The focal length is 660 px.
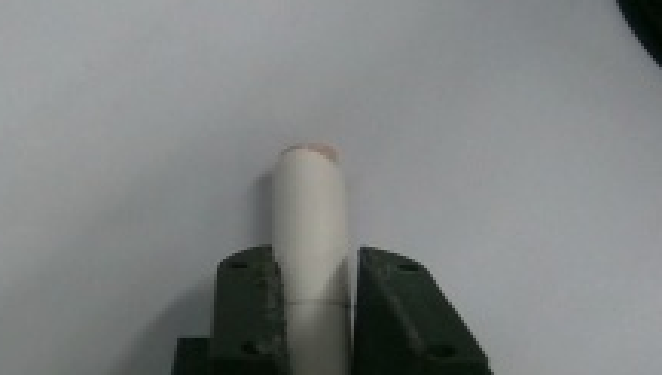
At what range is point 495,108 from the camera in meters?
0.139

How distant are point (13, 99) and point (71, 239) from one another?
0.106ft

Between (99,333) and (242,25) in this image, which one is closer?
(99,333)

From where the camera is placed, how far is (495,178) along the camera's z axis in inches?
5.21

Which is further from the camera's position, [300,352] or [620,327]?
[620,327]

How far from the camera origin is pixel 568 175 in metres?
0.134

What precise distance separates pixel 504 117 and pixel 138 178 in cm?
7.3

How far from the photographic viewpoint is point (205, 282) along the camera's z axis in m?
0.117

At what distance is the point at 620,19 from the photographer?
151 mm

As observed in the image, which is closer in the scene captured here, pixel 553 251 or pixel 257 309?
pixel 257 309

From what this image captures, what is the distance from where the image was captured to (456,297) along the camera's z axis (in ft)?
0.398

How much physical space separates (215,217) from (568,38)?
3.29 inches

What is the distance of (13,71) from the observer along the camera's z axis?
129mm

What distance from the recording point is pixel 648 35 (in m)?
0.148

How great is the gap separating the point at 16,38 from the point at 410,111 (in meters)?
0.081

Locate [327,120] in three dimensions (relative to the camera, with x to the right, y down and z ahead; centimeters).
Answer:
(-0.1, -1.3, 13.3)

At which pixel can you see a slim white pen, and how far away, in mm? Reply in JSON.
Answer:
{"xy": [315, 251], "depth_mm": 96}

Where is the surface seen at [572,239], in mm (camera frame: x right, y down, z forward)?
(45, 10, 129)
